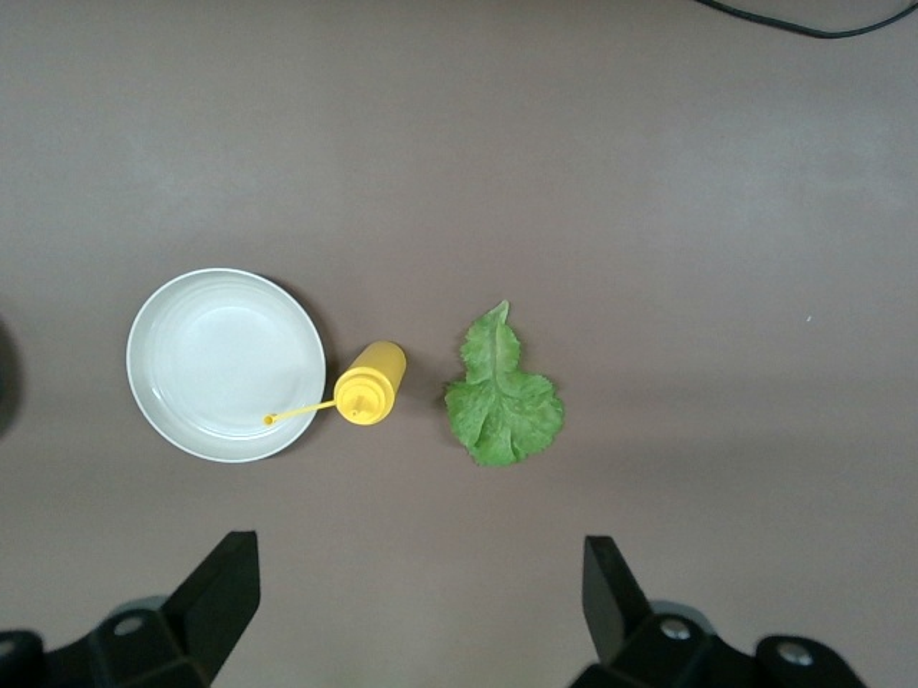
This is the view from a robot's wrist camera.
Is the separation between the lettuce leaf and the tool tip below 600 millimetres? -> yes
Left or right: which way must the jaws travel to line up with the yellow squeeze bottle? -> left
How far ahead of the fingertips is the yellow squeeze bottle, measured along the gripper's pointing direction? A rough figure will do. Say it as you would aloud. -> two hundred sixty-eight millimetres
